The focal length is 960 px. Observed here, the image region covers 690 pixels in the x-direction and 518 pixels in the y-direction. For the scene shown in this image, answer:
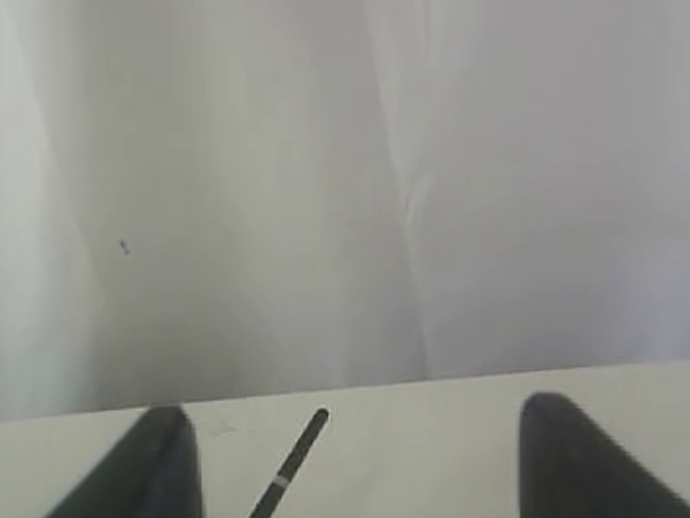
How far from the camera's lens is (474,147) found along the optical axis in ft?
2.234

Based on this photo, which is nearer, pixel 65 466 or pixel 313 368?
pixel 65 466

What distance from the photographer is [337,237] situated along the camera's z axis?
28.46 inches

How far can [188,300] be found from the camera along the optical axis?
2.493 ft

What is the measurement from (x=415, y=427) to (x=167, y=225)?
240 millimetres

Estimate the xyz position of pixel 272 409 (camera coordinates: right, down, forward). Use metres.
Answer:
(-0.053, 0.110, 0.709)

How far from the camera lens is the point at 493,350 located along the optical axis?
0.757 meters

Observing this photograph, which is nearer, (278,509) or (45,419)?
(278,509)

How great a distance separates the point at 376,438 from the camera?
0.657m

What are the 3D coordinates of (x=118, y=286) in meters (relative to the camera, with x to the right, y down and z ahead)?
(-0.179, 0.021, 0.760)

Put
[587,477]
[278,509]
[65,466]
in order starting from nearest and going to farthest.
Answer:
[587,477], [278,509], [65,466]

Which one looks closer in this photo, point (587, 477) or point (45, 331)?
point (587, 477)

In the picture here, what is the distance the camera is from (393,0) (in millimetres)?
637

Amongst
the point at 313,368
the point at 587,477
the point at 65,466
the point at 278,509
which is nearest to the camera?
the point at 587,477

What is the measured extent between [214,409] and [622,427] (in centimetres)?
29.1

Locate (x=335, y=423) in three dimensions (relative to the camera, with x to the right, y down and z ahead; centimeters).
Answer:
(-0.7, 11.5, 68.1)

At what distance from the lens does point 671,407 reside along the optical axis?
2.084 ft

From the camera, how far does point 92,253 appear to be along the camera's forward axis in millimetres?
749

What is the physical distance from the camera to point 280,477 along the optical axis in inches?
22.33

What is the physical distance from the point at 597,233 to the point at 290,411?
0.846 ft

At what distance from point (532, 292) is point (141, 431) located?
64.2 centimetres

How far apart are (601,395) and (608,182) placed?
0.490 feet

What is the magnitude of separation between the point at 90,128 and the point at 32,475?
25.0cm
